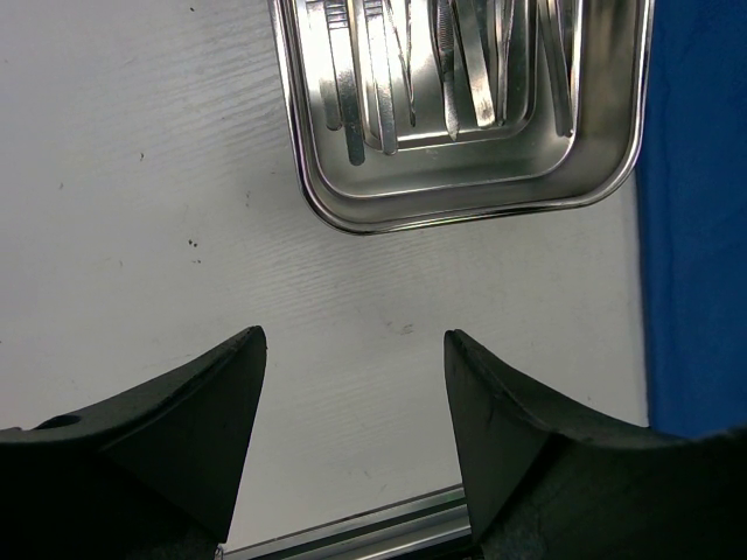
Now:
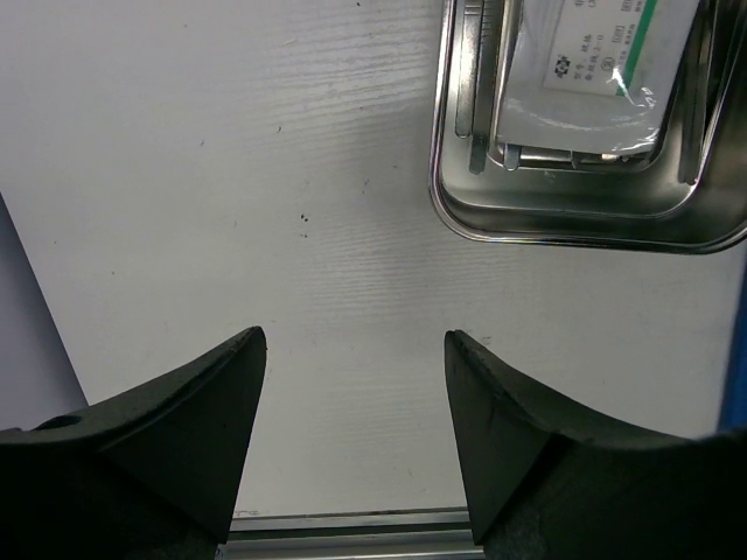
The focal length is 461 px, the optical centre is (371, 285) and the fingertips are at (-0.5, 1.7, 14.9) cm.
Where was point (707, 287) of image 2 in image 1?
[607, 232]
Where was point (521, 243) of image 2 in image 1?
[420, 226]
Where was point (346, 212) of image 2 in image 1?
[235, 229]
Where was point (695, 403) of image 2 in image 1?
[620, 347]
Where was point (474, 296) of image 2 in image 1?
[386, 287]
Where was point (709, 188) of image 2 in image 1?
[585, 137]
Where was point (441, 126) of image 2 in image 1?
[302, 126]
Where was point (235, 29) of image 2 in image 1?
[64, 57]
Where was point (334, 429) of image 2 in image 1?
[281, 448]
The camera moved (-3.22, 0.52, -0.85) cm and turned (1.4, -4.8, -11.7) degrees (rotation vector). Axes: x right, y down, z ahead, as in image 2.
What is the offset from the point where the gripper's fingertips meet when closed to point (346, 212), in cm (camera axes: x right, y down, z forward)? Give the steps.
Match in image 1: (235, 229)
Lens distortion: small
Corrected for the turn = (235, 229) rotated by (-1.4, 4.8, 11.7) degrees = (289, 219)
Parallax in x = 289 - 346 = -57 px
Pixels from centre = 289 - 371 = -82 px
Depth = (focal length * move right - pixels from centre * move ahead) / parallax = (461 * (-3.22) - (-82) * (-0.85)) / (-57) = (-1484.42 - 69.7) / (-57) = -1554.12 / (-57) = 27.3 cm
Right of the camera = (x - centre x) * depth / focal length = (346 - 371) * 27.3 / 461 = -1.5 cm
Down from the camera = (y - centre y) * depth / focal length = (212 - 285) * 27.3 / 461 = -4.3 cm
Offset = (right, down, depth) - fingertips = (-1.5, -4.3, 27.3) - (-0.5, 1.7, 14.9) = (-1.0, -6.0, 12.4) cm
Between the fingers? no
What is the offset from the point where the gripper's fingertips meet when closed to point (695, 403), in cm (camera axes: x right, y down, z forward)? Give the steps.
Match in image 1: (620, 347)
Lens distortion: small
Corrected for the turn = (620, 347) rotated by (-1.4, 4.8, 11.7) degrees = (653, 418)
Parallax in x = 653 - 695 = -42 px
Pixels from centre = 653 - 371 = 282 px
Depth = (focal length * move right - pixels from centre * move ahead) / parallax = (461 * (-3.22) - 282 * (-0.85)) / (-42) = (-1484.42 - (-239.7)) / (-42) = -1244.72 / (-42) = 29.6 cm
Right of the camera ~ 21.2 cm
Down from the camera ~ 7.7 cm
Offset = (right, down, depth) - fingertips = (21.2, 7.7, 29.6) - (-0.5, 1.7, 14.9) = (21.7, 6.0, 14.7) cm
Between the fingers? no
